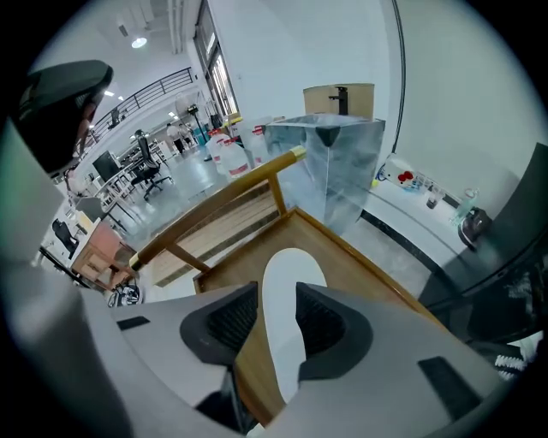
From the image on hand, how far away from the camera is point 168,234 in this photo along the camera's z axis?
178 mm

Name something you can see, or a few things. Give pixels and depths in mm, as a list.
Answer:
- slipper (292, 274): 218 mm

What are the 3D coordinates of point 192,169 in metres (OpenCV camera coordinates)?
(-1.707, -1.032, 2.236)

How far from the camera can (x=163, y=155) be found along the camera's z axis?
363.4cm

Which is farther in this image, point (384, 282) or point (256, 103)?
point (256, 103)

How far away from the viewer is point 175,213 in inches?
52.79

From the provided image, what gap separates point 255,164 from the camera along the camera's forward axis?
1.35 m

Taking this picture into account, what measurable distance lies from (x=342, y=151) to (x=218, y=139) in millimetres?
1257

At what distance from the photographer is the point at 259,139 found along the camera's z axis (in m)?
1.15

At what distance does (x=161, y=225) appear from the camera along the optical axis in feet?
4.18

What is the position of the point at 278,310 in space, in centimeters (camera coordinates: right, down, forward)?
(0.3, 14.4, 18.3)

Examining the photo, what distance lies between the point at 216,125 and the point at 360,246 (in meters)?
5.34

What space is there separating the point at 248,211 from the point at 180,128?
5138mm

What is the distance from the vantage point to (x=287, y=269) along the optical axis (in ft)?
0.74

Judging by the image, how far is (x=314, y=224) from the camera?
0.27m

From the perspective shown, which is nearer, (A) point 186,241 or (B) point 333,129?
(B) point 333,129

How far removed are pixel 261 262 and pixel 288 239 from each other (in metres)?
0.07

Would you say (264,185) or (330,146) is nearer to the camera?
(330,146)
